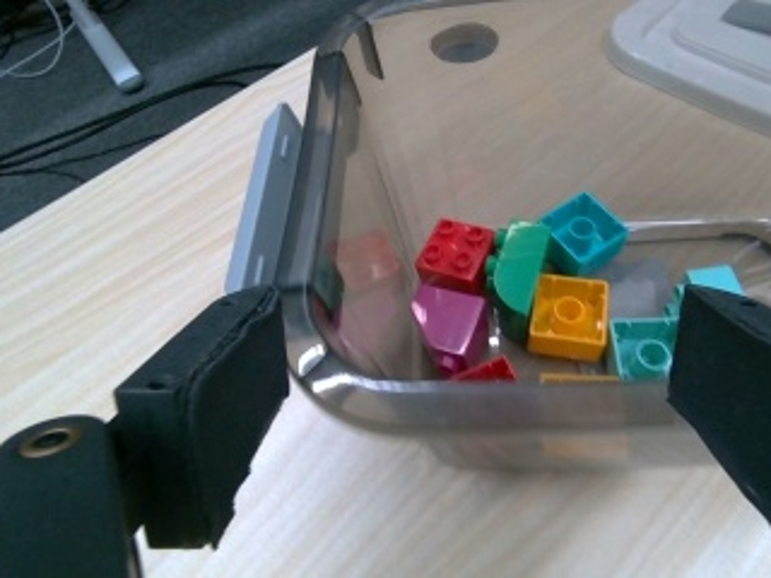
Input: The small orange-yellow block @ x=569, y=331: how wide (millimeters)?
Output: 31
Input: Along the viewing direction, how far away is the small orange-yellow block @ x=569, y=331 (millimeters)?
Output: 228
